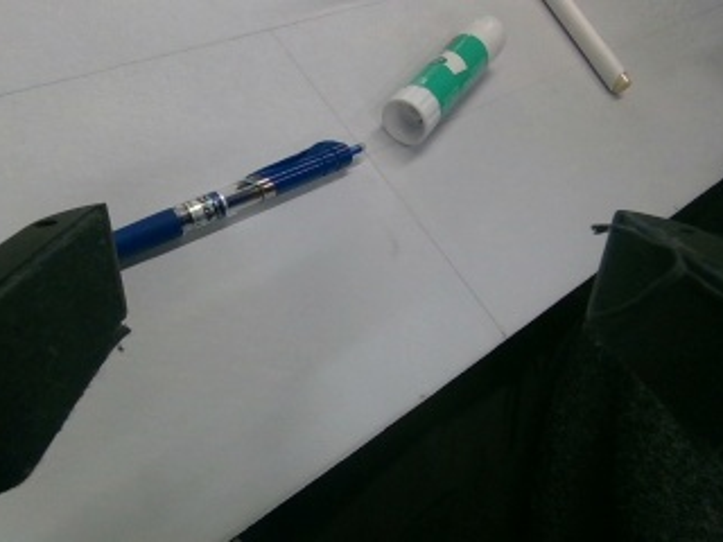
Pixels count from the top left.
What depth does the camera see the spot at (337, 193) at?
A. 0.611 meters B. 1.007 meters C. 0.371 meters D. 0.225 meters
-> D
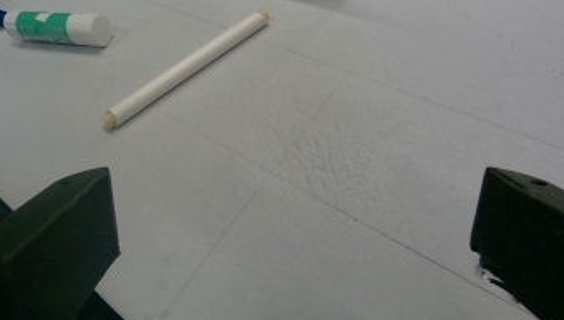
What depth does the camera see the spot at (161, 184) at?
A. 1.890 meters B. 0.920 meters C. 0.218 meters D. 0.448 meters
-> C
